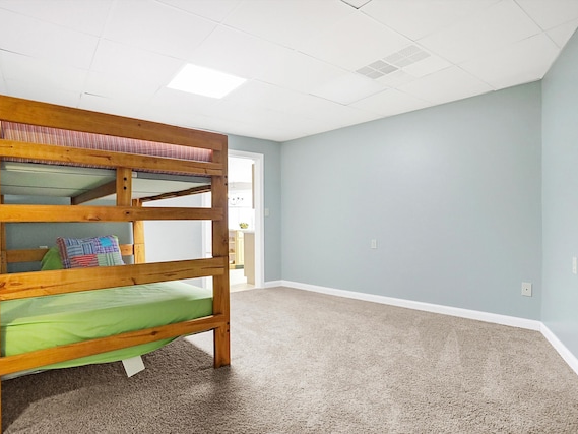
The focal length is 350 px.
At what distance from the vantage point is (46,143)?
167 centimetres

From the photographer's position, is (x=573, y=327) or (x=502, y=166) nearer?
(x=573, y=327)

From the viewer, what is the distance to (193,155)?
7.08 ft

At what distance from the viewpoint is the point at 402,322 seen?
3359mm

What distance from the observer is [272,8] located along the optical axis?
6.77ft

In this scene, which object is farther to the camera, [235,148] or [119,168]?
[235,148]

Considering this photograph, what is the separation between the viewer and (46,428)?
1.57 m

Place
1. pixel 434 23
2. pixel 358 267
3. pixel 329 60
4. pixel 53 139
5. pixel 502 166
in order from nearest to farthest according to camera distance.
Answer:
pixel 53 139 → pixel 434 23 → pixel 329 60 → pixel 502 166 → pixel 358 267

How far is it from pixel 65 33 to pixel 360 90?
2432 mm

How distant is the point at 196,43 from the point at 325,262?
329 centimetres

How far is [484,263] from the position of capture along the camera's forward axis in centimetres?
345

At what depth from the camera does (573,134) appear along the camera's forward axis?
2385 millimetres

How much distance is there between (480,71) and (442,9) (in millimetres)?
1111

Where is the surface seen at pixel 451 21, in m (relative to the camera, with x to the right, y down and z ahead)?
(1.03, -1.24, 2.23)

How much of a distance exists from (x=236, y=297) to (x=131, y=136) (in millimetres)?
3016

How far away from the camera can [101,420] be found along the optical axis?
1.64m

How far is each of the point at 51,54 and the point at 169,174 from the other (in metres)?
1.43

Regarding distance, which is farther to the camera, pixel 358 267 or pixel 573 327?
pixel 358 267

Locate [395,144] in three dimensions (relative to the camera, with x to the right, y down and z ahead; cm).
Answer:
(126, -85, 416)

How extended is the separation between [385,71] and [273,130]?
83.9 inches

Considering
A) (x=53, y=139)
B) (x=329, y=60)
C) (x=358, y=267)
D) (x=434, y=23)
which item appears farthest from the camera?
(x=358, y=267)

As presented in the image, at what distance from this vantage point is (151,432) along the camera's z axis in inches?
60.5

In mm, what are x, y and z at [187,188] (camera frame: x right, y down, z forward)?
(-780, -218, 2671)
